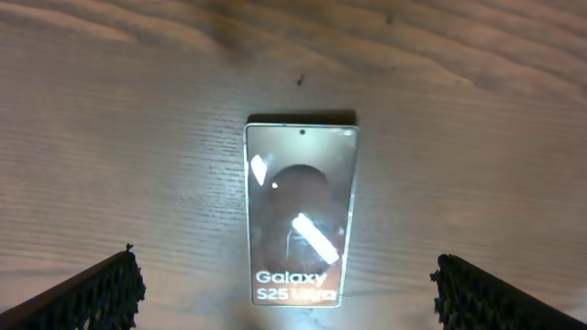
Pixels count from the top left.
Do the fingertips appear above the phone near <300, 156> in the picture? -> No.
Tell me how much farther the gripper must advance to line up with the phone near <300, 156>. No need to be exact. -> That'd be 12 centimeters.
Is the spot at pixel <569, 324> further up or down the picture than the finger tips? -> In the picture, the spot at pixel <569, 324> appears further down.
